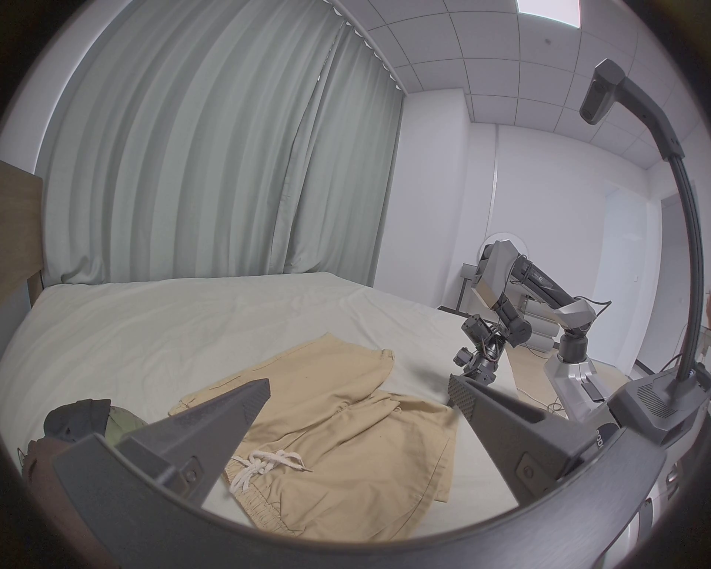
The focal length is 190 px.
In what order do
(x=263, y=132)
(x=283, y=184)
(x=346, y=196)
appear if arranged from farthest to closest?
(x=346, y=196) > (x=283, y=184) > (x=263, y=132)

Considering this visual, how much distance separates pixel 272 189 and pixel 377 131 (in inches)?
55.49

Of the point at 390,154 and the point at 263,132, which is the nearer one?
the point at 263,132

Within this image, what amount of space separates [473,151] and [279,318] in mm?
3185

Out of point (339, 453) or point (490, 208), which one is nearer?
point (339, 453)

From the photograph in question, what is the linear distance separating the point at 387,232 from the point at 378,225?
143 mm

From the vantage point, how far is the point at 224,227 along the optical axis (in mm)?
958

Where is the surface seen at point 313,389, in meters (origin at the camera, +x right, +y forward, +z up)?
(-0.081, 0.338, -0.202)

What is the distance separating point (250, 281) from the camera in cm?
104.3

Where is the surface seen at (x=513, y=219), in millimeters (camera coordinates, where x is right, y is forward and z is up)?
(2104, 2025, 868)

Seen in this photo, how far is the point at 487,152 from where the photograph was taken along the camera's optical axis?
80.07 inches

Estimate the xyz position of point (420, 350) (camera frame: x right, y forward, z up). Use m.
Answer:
(0.219, 0.605, -0.221)

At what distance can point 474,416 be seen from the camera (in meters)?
0.072

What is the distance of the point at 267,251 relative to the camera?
126.1 centimetres

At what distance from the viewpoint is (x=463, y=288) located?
7.507 feet

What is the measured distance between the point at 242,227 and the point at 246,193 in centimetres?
21.0

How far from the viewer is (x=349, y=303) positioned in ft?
3.228

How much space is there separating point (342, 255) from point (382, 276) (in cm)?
64.4

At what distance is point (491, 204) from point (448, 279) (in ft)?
3.960

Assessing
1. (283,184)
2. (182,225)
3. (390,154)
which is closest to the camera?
(182,225)

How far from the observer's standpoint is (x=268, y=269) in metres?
1.283

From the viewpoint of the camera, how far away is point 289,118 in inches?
40.07

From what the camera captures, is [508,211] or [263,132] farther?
[508,211]
